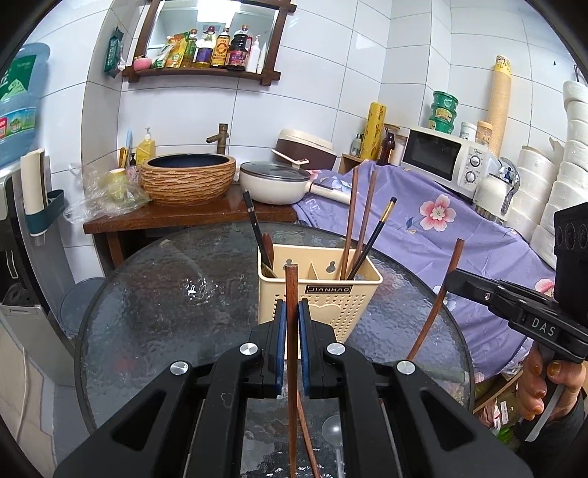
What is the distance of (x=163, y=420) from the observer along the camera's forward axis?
4.1 centimetres

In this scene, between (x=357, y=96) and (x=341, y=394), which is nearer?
(x=341, y=394)

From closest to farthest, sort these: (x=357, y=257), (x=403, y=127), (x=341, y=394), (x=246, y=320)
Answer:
(x=341, y=394), (x=357, y=257), (x=246, y=320), (x=403, y=127)

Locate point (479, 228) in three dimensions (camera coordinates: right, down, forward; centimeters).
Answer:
(66.6, -6.8, 60.5)

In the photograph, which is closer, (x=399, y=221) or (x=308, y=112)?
(x=399, y=221)

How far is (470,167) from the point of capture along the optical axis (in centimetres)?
67.2

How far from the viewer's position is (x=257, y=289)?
0.433m

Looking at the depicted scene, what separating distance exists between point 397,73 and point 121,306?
165.7cm

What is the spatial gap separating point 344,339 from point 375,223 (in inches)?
24.58

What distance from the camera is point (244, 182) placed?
0.799m

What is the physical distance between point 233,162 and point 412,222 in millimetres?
749

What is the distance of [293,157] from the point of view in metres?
0.959

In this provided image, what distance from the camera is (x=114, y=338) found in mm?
253

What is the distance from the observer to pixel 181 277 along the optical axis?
42.3 cm

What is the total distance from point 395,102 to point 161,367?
1.543m

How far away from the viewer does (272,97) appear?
0.967 meters

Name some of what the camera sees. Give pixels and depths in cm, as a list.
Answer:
- counter [153, 305]: 34.0 cm

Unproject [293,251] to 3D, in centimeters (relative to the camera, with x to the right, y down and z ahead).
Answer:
(0.0, 0.5, 28.7)
